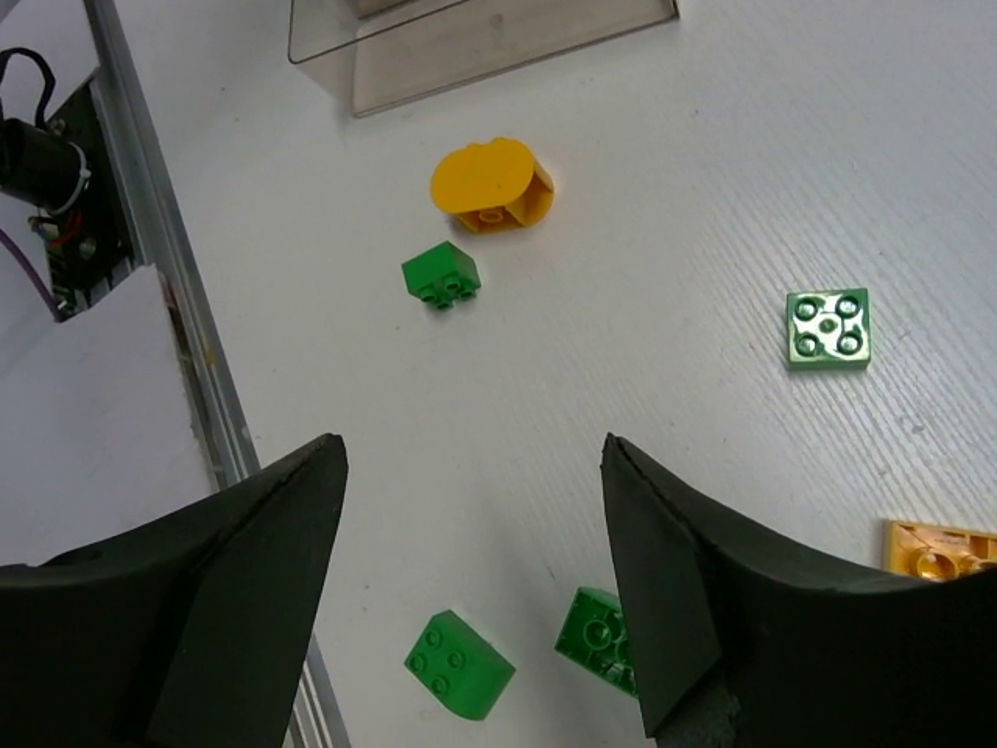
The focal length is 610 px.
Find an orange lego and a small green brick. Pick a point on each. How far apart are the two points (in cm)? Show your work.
Orange lego: pixel (493, 186), depth ~ 32.8 cm
Small green brick: pixel (452, 661), depth ~ 30.5 cm
Gap in the image plane ~ 24.6 cm
Depth gap = 32.8 - 30.5 = 2.3 cm
Straight-line distance = sqrt(gap in the image plane**2 + depth gap**2) = sqrt(24.6**2 + 2.3**2) = 24.7 cm
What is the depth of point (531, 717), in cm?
30.3
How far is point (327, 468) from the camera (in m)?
0.14
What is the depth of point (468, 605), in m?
0.33
